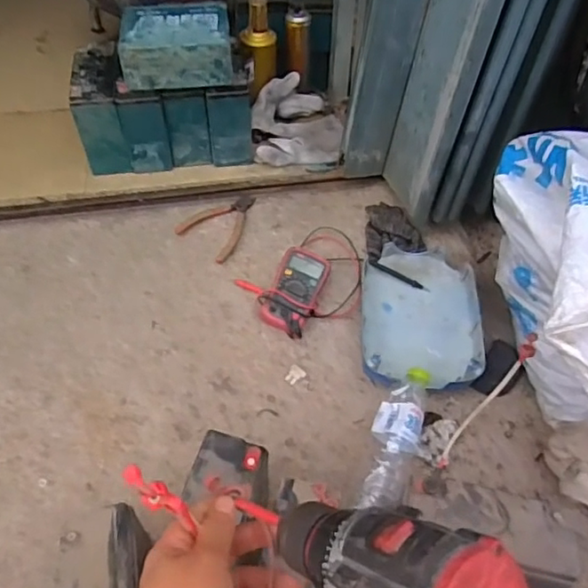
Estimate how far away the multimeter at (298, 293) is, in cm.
93.9
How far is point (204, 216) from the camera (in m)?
1.020
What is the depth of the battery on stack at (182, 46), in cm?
99.3
